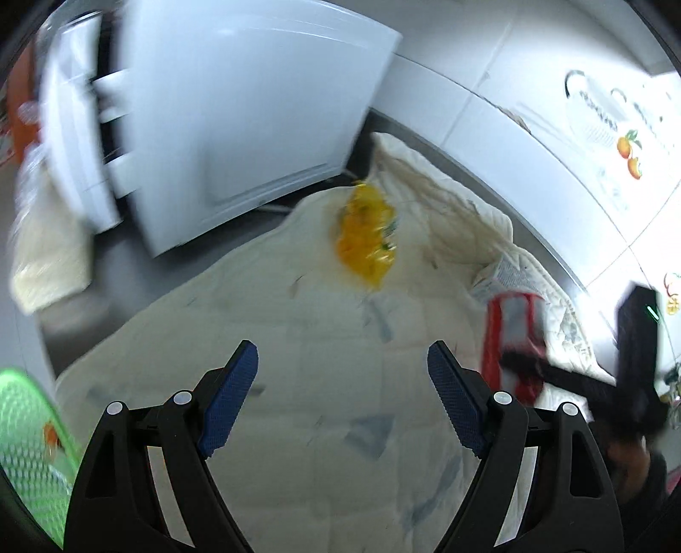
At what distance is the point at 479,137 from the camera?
0.304 meters

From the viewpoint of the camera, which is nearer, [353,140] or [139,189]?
[139,189]

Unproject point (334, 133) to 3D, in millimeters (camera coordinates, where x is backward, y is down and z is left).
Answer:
(-292, -178, 10)

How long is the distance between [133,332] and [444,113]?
0.462 meters

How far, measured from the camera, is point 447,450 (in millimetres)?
200

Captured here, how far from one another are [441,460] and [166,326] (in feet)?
0.916

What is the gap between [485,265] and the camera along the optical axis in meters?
0.340

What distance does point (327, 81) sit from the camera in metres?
0.211

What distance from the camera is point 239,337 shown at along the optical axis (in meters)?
0.207

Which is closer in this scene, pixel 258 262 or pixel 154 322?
pixel 154 322

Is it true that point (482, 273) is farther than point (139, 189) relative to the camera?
Yes

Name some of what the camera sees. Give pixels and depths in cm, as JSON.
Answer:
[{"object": "crumpled cream cloth", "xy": [324, 340], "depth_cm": 23.3}, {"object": "yellow crinkled wrapper", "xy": [367, 236], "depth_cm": 26.8}]

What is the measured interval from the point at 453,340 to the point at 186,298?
28.8cm

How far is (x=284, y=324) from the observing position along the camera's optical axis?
228 mm

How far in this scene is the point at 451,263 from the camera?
0.364 meters

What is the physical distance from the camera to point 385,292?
0.949 ft

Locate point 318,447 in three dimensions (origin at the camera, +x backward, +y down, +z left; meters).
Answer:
(-0.175, 0.134, 0.019)

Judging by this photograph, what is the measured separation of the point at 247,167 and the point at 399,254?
209 mm
